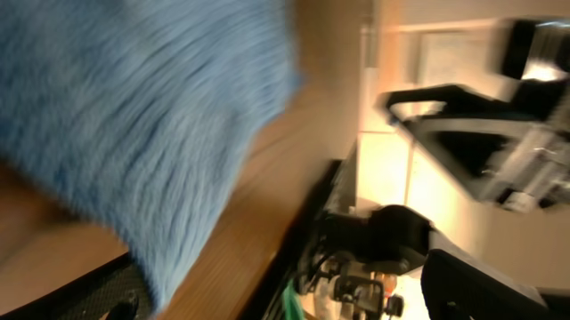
How far is the cloth at (147, 83) displaced sideways from the gripper fingers? Round it. It's 0.07 metres to the left.
Advance the TCP 0.04 metres along its approach direction: would it remain short of the cloth at (147, 83)? (Y/N) Y
